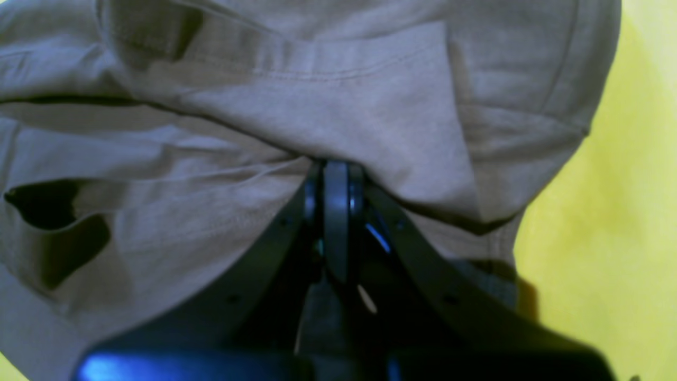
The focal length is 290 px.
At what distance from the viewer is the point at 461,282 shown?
0.209ft

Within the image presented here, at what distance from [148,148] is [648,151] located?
201 mm

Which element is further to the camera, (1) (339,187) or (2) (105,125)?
(2) (105,125)

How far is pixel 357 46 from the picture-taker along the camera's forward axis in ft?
0.38

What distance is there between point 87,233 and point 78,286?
0.02 meters

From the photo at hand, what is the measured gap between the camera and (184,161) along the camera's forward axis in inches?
4.94

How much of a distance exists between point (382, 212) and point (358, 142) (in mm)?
31

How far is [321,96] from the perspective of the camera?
11.3 centimetres

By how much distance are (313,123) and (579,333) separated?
122 mm

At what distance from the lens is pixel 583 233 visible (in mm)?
107

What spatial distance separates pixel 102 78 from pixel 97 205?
5.6 cm

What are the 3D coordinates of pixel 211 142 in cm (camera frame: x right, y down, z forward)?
(-5.5, -2.1, 12.5)

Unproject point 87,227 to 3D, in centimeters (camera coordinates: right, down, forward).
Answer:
(-10.4, 1.5, 11.9)

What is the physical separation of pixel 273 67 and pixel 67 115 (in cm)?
10.3

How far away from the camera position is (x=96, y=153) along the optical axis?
0.13 metres

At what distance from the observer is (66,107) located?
0.14m

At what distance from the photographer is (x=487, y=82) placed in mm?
107

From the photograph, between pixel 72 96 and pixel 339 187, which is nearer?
pixel 339 187

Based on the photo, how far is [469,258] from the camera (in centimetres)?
10.0

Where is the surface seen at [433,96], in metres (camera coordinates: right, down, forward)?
(0.033, -0.034, 0.103)
